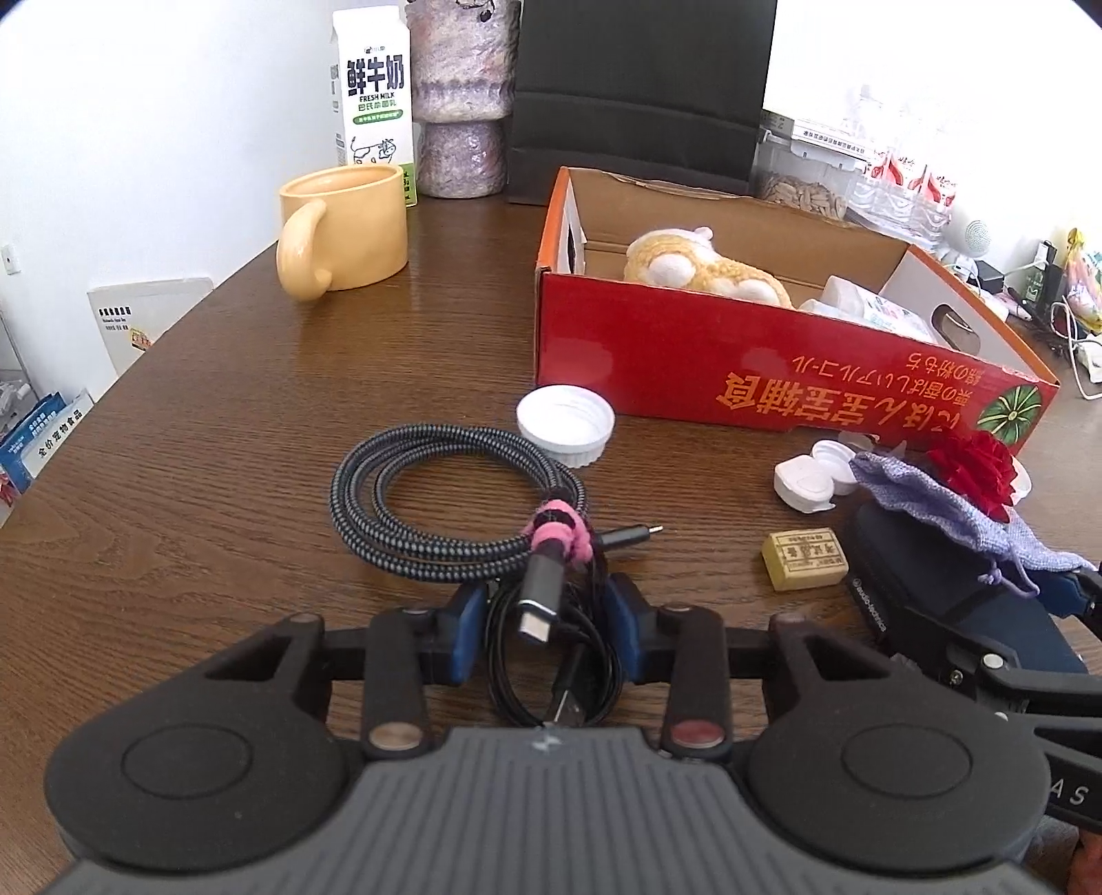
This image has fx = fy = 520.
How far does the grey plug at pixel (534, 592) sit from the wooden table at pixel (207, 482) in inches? 7
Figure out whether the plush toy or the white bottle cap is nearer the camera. white bottle cap
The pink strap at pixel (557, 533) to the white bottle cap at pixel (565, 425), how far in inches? 3
